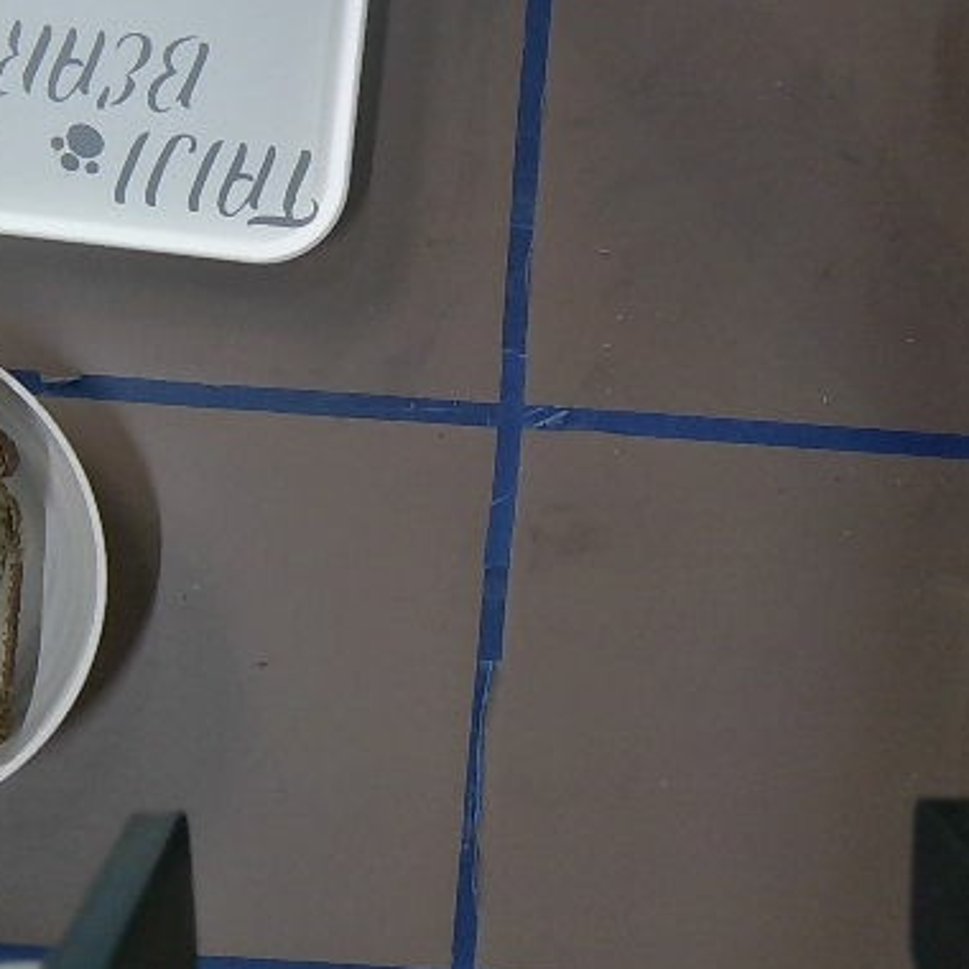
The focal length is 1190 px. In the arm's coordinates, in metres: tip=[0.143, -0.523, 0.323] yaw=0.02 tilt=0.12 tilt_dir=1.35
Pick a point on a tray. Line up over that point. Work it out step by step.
Tray: at (70, 16)
Spot straight below the gripper: (467, 551)
Error right in the picture ~ -0.151 m
Error up in the picture ~ 0.216 m
Picture right, in the arm's axes = (cos(yaw), sin(yaw)) = (cos(0.02), sin(0.02)) = (1.000, 0.020)
Picture up, in the arm's axes = (-sin(yaw), cos(yaw)) = (-0.020, 1.000)
Move = error right * picture right + error up * picture up = -0.151 * (1.000, 0.020) + 0.216 * (-0.020, 1.000) = (-0.155, 0.213) m
New position = tip + move = (0.143, -0.523) + (-0.155, 0.213) = (-0.012, -0.310) m
Length of the move = sqrt((-0.155)**2 + 0.213**2) = 0.263 m
Already lined up (within 0.02 m)? 0.263 >= 0.02, so no
